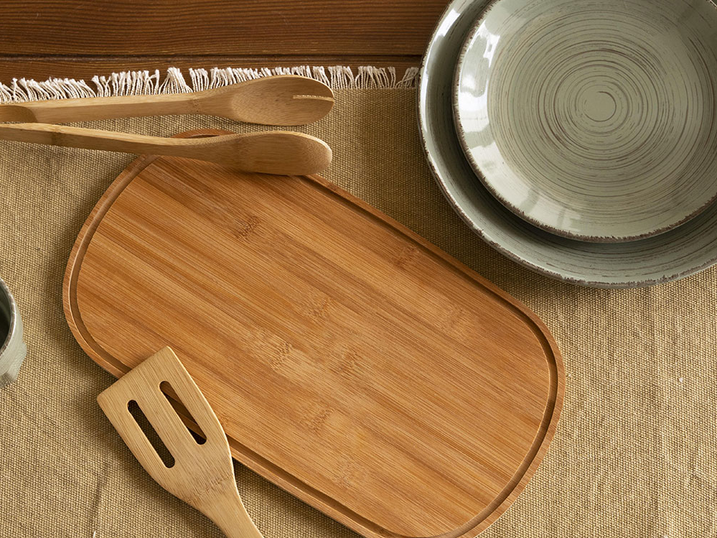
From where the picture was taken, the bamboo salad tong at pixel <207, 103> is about 0.762 m away.
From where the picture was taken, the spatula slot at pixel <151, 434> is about 0.759 m away.
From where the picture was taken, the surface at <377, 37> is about 0.795 m away.
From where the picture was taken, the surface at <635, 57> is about 0.758 m away.
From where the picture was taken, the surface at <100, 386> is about 0.763 m away.
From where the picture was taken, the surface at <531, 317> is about 0.761 m away.
